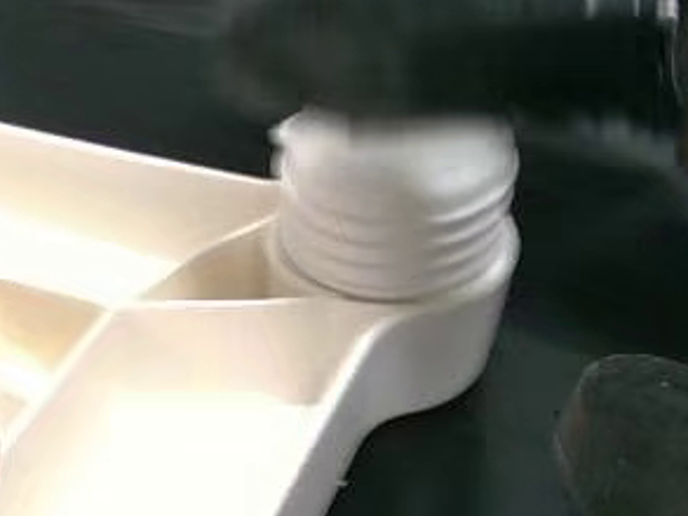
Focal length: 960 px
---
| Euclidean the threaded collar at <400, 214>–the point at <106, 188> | 3.1 inches. |
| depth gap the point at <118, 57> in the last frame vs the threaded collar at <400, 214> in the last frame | 5.5 inches. |
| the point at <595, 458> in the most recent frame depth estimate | 3.8 inches. |
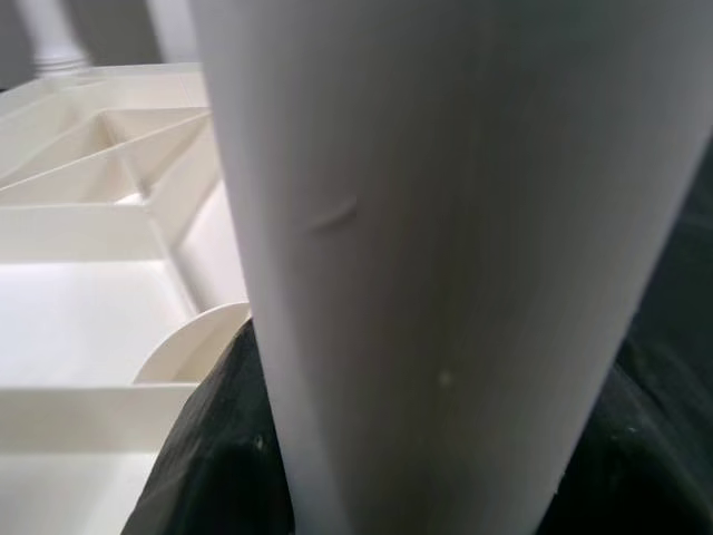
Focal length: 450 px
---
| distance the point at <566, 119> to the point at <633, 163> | 0.5 inches. |
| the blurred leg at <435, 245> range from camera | 1.9 inches. |
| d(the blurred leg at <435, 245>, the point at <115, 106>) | 17.4 inches. |
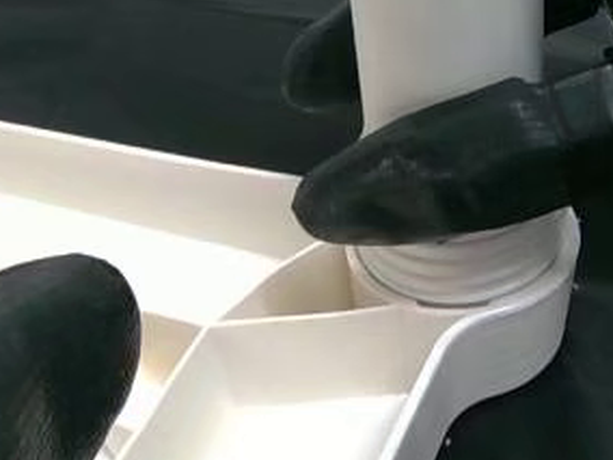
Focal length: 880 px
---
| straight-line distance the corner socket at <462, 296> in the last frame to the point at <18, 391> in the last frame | 4.7 inches. |
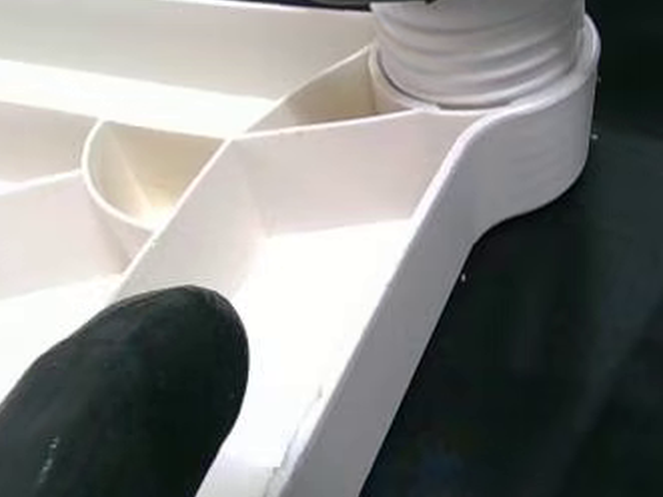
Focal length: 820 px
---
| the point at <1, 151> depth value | 8.5 inches. |
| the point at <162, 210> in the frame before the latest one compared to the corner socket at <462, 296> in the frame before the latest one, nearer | The corner socket at <462, 296> in the frame before the latest one. |
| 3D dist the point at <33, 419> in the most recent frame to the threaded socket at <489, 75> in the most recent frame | 4.5 inches. |
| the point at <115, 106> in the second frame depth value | 16.0 inches. |
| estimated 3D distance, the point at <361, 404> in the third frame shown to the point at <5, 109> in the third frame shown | 6.8 inches. |
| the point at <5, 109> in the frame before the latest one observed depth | 11.7 inches. |
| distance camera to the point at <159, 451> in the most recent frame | 3.0 inches. |
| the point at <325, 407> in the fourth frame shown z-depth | 4.7 inches. |
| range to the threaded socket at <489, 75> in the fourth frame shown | 6.1 inches. |
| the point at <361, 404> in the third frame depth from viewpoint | 7.5 inches. |
